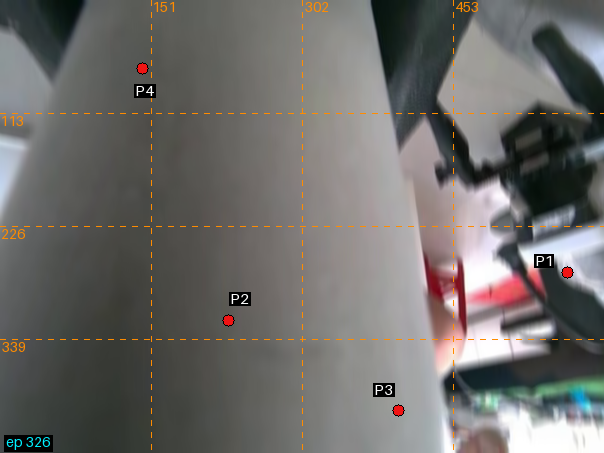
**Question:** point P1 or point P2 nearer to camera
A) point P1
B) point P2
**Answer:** B)

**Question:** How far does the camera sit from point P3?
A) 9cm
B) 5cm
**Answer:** B)

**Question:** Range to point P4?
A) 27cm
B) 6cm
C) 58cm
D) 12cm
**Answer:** B)

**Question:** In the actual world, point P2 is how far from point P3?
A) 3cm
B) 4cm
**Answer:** A)

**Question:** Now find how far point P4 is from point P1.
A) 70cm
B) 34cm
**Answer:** B)

